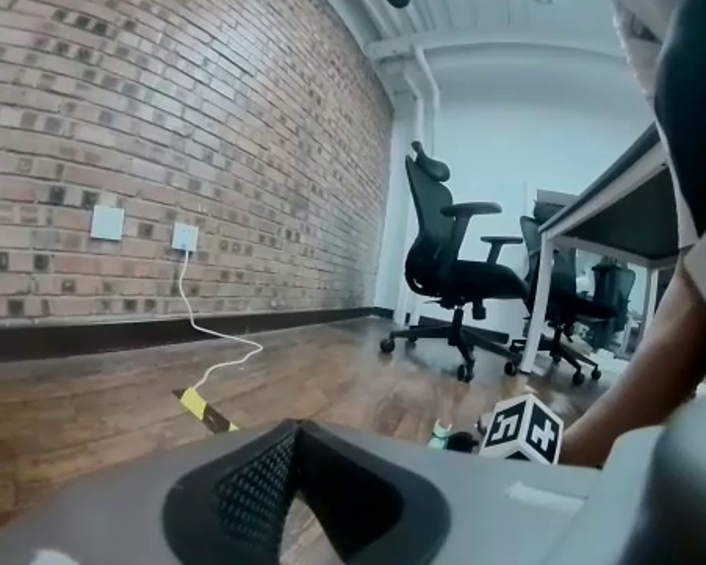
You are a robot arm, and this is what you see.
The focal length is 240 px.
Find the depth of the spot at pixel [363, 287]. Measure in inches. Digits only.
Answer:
85.8
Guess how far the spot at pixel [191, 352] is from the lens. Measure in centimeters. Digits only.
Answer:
61.6
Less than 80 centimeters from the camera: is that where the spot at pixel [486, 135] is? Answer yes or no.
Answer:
No.
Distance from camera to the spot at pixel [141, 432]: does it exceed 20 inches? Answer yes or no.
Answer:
No.
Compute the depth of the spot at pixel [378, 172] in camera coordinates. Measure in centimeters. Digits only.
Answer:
217.7
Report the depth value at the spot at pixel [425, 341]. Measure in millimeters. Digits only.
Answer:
1517
